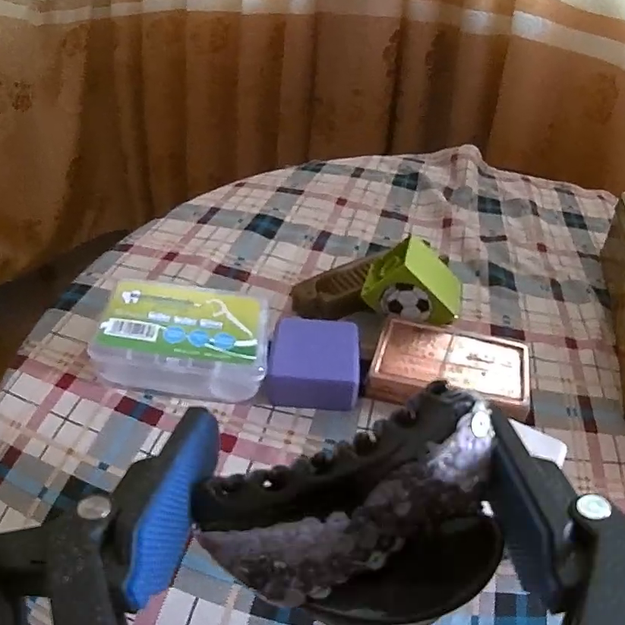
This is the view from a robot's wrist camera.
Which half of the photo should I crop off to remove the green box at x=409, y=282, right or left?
right
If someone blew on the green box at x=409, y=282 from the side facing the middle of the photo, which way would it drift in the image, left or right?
right
